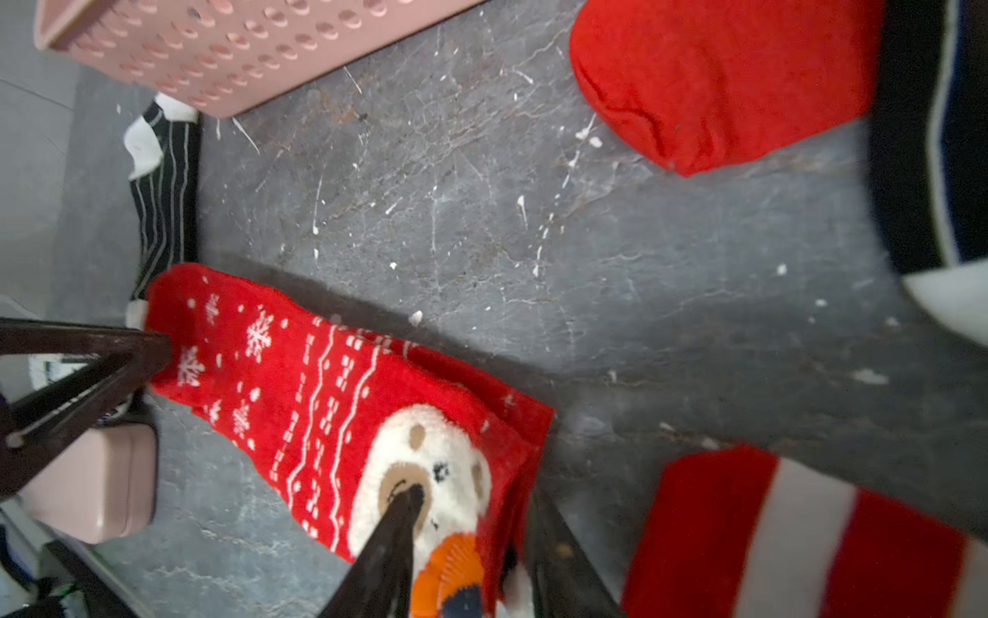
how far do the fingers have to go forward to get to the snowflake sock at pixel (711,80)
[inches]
2.2 inches from the fingertips.
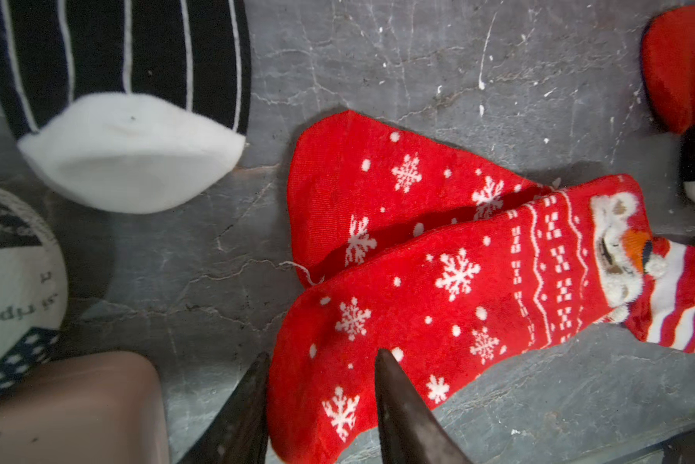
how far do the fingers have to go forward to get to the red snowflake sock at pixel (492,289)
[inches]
1.6 inches from the fingertips.
